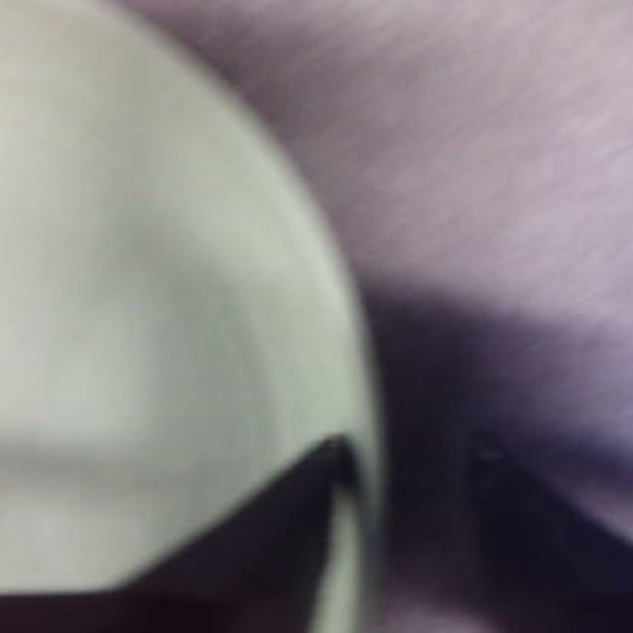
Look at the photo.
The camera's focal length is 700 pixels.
<question>Up-down offset from the TCP line to the green plate located at (102, 298), per the wrist camera?
(A) 2.3 cm up (B) 2.3 cm down</question>
<answer>(A) 2.3 cm up</answer>
<question>how much left or right till im lined up with the green plate located at (102, 298)
(A) 6.4 cm to the right (B) 6.4 cm to the left</question>
<answer>(B) 6.4 cm to the left</answer>
<question>How far does the green plate located at (102, 298) lie from the point of view of this shot?
(A) 24.5 cm (B) 14.8 cm</question>
<answer>(B) 14.8 cm</answer>
